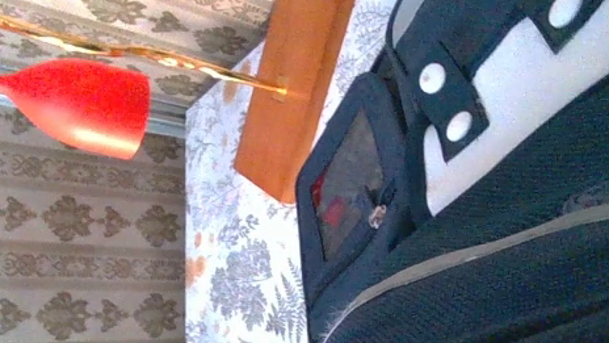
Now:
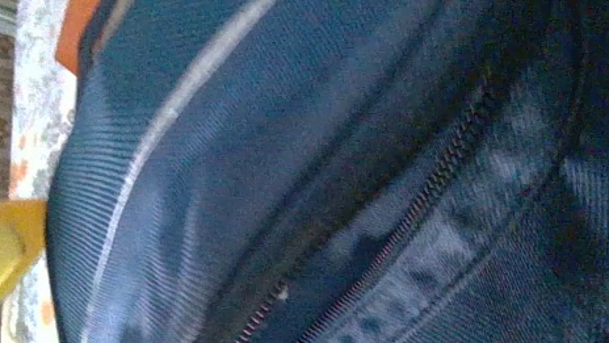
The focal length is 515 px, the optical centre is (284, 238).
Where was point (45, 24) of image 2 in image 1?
[216, 132]
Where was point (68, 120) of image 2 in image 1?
[248, 224]
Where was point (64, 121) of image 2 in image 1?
[243, 225]
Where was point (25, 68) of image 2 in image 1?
[197, 171]
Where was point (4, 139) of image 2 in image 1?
[175, 233]
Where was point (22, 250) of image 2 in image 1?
out of view
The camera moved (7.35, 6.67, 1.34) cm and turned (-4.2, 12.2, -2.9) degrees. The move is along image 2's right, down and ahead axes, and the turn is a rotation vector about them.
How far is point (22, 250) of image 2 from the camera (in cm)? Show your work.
Same point in image 1: out of view, so can't triangulate
Depth ≈ 19.9 cm
